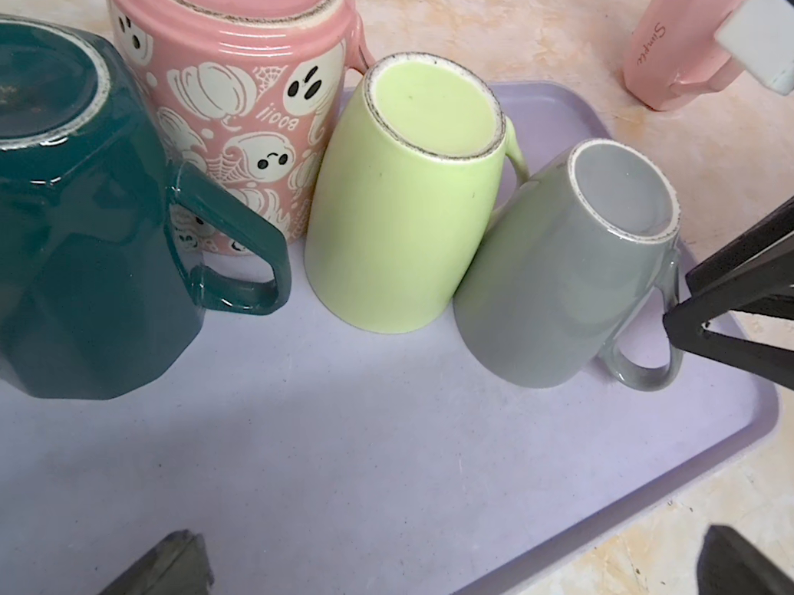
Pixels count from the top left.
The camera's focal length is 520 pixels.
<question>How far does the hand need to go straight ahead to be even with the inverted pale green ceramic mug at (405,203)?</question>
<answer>0.119m</answer>
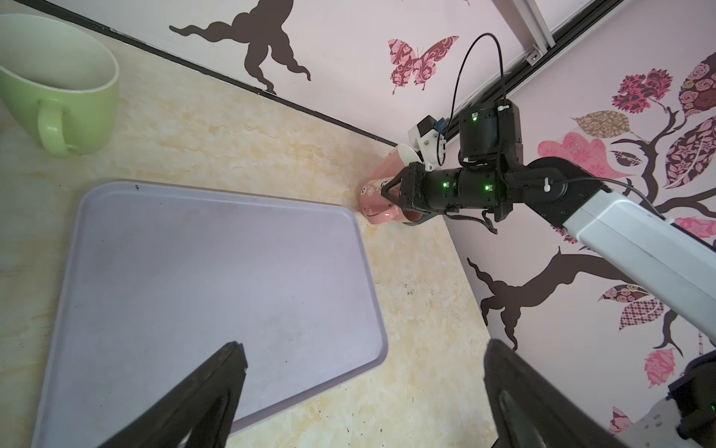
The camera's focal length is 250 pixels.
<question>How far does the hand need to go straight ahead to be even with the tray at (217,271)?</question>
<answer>0.191m</answer>
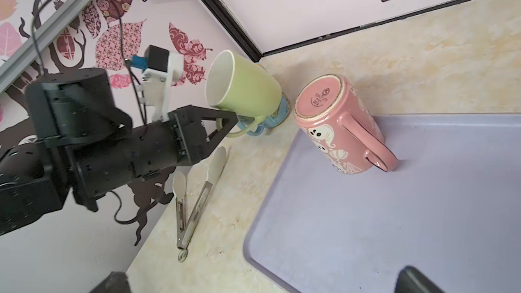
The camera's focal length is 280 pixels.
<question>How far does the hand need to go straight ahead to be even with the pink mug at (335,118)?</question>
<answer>0.255m</answer>
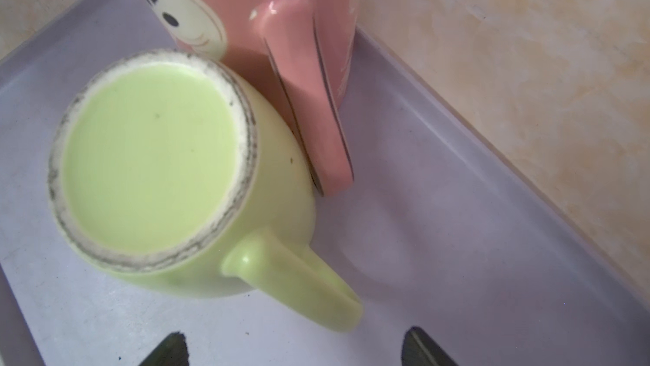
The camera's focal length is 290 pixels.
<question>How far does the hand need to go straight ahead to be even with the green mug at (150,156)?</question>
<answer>0.010m</answer>
